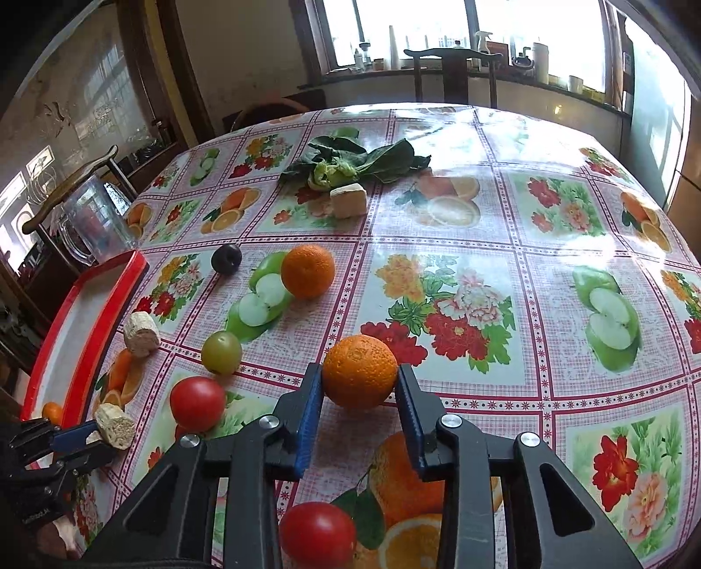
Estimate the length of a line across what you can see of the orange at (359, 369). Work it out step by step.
True size ≈ 3.4 cm
Endpoints: (349, 409), (369, 336)
Size in the image = √((369 − 349)² + (409 − 336)²) = 76 px
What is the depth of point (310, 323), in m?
0.168
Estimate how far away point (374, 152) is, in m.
0.281
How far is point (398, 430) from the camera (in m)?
0.117
